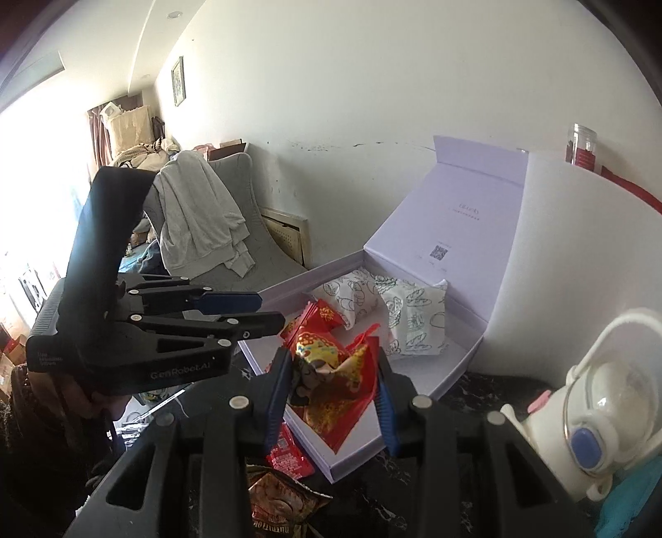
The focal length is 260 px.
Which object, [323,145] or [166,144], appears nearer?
[323,145]

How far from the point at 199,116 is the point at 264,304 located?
154.8 cm

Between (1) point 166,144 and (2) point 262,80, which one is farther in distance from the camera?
(1) point 166,144

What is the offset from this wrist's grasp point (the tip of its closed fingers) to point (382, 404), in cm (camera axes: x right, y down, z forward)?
(1.9, 0.8, -4.2)

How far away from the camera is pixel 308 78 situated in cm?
56.4

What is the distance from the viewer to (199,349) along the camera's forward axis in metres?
0.109

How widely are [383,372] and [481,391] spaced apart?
0.222 meters

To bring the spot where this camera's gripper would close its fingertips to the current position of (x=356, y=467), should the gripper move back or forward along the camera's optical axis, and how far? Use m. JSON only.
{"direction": "forward", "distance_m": 0.053}

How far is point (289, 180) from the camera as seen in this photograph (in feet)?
2.827

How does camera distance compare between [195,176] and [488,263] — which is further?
[195,176]

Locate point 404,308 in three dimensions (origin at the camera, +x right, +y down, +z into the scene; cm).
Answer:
(8.0, 2.3, 26.0)

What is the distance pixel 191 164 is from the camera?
0.698 meters

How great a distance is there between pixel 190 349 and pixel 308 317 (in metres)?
0.065

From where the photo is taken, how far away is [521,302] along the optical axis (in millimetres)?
190

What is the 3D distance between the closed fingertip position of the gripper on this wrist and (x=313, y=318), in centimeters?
2.4

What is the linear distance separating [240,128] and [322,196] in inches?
22.54

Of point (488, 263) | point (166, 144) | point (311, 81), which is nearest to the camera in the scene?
point (488, 263)

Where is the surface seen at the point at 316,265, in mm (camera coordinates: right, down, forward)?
(-49, -83, 985)

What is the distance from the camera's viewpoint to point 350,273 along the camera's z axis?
0.350 metres

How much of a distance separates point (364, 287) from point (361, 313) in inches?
1.34

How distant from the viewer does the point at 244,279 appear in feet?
2.814

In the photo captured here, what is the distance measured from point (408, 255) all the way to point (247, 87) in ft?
3.215

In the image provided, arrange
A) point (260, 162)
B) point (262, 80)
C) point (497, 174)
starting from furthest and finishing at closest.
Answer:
1. point (260, 162)
2. point (262, 80)
3. point (497, 174)

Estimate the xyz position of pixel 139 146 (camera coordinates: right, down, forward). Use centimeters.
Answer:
(-174.6, -129.3, 158.9)

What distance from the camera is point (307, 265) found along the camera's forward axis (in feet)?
3.330

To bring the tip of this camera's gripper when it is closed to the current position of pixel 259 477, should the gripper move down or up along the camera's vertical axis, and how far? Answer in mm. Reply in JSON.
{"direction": "down", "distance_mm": 112}

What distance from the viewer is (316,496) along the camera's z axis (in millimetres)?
150
